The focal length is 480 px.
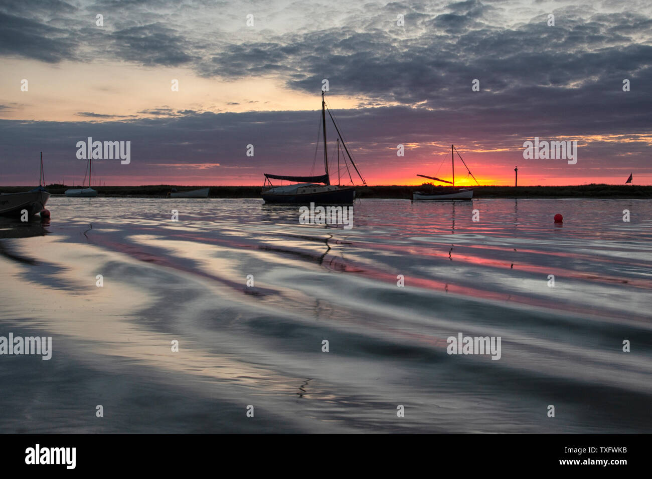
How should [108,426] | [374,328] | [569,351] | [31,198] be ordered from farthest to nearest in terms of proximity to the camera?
[31,198]
[374,328]
[569,351]
[108,426]

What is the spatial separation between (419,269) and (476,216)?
2909cm

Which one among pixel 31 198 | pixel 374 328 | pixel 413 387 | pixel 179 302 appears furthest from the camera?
pixel 31 198

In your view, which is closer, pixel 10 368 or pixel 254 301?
pixel 10 368

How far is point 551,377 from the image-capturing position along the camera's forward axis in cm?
527

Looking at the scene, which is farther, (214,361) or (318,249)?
(318,249)

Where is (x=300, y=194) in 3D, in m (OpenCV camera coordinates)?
(-3.62, -6.36, 67.81)

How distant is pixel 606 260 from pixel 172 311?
40.7 ft

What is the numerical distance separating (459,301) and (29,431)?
7092 millimetres

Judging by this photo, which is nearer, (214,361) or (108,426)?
(108,426)

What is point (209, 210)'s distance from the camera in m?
50.2

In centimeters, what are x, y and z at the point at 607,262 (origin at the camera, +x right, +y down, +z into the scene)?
(804, 67, 1380)

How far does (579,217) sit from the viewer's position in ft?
124

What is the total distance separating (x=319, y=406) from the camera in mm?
4512

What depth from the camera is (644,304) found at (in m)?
8.66

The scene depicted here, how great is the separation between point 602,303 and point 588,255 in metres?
7.52

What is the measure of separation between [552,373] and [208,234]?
751 inches

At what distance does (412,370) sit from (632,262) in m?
11.5

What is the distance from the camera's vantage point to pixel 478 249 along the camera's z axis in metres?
17.0

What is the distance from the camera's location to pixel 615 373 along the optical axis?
5391 mm

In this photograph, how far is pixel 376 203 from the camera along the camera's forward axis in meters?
77.2

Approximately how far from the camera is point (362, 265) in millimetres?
13430

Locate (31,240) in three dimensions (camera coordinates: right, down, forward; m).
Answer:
(-12.20, 0.03, 20.02)
